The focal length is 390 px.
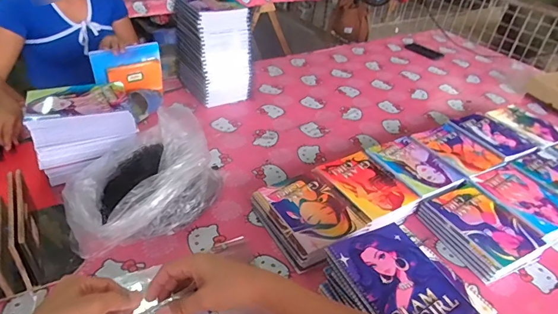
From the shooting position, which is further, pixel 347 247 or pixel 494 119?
pixel 494 119

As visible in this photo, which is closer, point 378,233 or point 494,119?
point 378,233

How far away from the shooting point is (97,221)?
70.4 centimetres

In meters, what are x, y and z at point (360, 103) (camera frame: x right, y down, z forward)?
(0.283, -0.184, 1.352)

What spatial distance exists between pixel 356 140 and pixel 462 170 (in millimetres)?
303

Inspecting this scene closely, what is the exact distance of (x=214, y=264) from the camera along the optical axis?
449 millimetres

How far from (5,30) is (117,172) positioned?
2.251ft

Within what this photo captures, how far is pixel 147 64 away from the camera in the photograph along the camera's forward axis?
122.3 cm

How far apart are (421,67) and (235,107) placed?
88.1 cm

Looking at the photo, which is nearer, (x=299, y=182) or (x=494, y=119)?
(x=299, y=182)

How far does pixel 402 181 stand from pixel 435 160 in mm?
143

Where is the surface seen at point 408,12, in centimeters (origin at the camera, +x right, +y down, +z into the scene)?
(83.4, -92.6, 250.4)

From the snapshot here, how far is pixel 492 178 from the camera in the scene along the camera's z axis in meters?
0.983

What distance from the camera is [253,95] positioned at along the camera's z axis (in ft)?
4.304

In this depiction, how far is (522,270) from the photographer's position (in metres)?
0.810

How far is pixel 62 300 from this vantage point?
387 millimetres

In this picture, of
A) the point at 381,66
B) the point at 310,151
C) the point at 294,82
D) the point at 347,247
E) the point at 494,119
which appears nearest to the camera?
the point at 347,247

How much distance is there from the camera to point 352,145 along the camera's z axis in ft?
3.732

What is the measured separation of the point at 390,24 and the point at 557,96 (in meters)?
1.296

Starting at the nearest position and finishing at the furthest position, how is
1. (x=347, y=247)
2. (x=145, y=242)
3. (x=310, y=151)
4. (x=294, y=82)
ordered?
(x=347, y=247) → (x=145, y=242) → (x=310, y=151) → (x=294, y=82)

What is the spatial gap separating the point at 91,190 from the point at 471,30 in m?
2.058

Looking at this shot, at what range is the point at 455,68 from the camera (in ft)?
5.575

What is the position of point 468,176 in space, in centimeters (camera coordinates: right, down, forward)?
(48.0, 5.0, 98.6)
